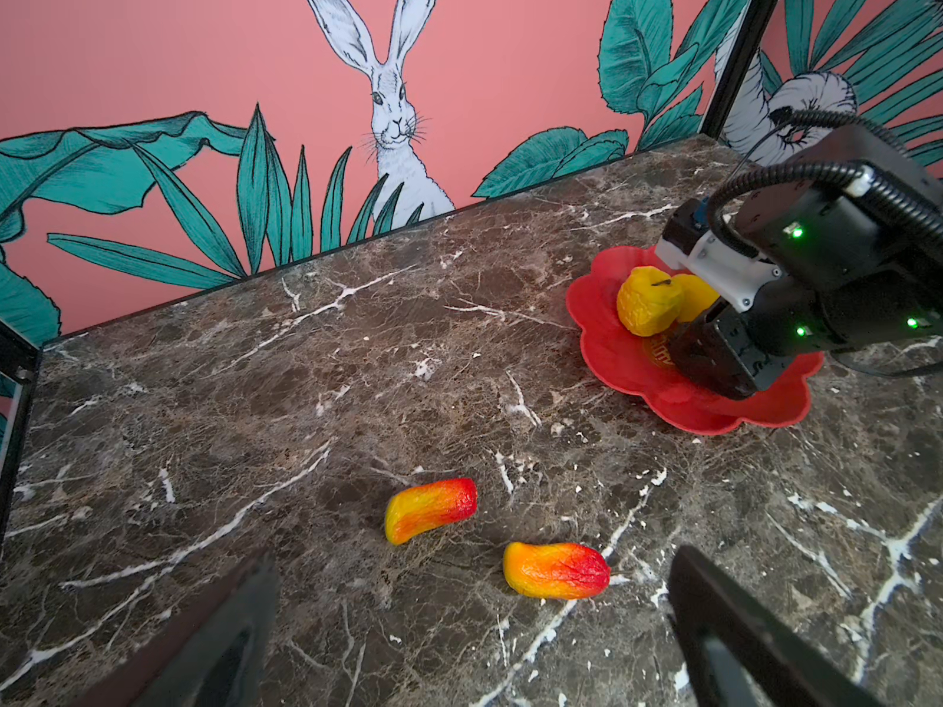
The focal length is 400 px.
1. If the bumpy yellow fruit at (649, 298) is tapped gently on its right side as the camera sees it, so it shifts a bit, are the orange-red fruit at (437, 504) and the bumpy yellow fruit at (649, 298) further apart or closer together afterwards?
A) further apart
B) closer together
B) closer together
2. Which direction, as seen by the camera, would carry the orange-red fruit at (437, 504) toward the bumpy yellow fruit at (649, 298) rather than away from it: right or left?
A) right
B) left
A) right
3. Does a leftward nudge carry the red flower-shaped fruit bowl at (630, 362) away from the centre or toward the centre of the image?
A) away from the centre
B) toward the centre
B) toward the centre
